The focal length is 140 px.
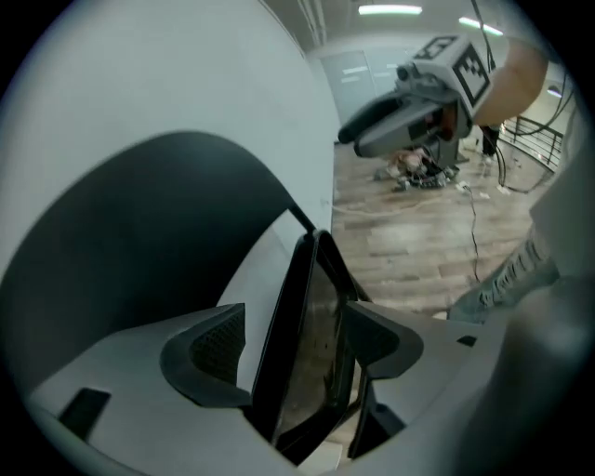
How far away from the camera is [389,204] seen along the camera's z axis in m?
1.140

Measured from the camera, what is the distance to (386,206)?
1.133 metres

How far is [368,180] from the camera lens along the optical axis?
149.9 cm

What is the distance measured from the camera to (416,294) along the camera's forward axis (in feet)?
1.985

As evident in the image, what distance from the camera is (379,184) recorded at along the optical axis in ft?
4.529

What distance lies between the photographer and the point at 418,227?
34.24 inches

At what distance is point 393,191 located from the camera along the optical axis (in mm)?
1227
